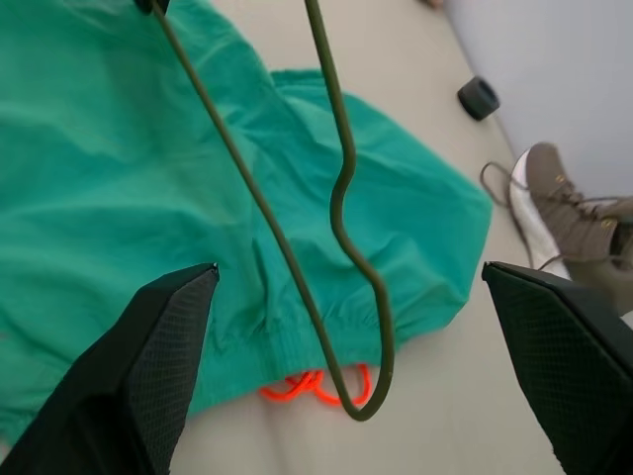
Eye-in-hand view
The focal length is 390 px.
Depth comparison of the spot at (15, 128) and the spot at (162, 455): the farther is the spot at (15, 128).
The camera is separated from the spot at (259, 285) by 21.8 centimeters.
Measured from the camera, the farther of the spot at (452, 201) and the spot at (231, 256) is the spot at (452, 201).
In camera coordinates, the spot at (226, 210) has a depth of 22.2 centimeters.
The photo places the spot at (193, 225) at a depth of 20.7 centimeters.
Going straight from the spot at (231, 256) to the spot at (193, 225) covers 2.6 centimeters.
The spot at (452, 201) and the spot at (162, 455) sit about 30.5 centimeters from each other.
